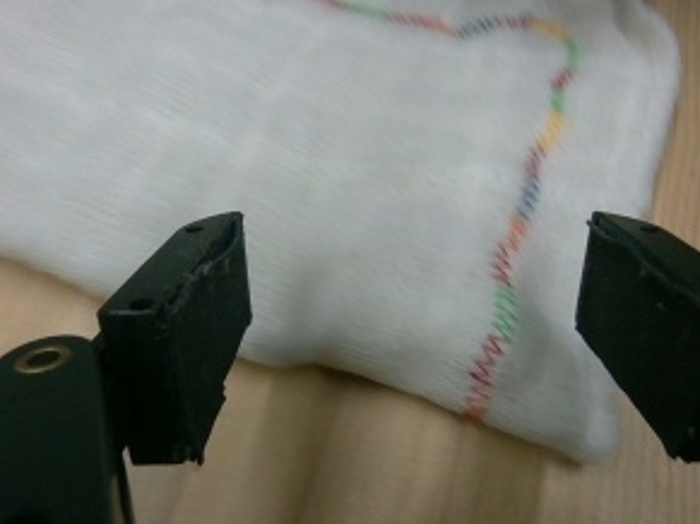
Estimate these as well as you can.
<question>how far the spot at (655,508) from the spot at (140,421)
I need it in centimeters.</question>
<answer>10.2 centimeters.</answer>
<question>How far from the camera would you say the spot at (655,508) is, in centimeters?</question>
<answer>10.4 centimeters.</answer>
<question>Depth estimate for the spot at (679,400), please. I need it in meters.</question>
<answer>0.068 meters.</answer>
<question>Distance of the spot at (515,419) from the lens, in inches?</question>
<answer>4.4 inches.</answer>
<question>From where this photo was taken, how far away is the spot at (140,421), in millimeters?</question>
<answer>70 millimeters.</answer>
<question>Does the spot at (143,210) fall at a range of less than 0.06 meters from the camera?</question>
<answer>No.</answer>
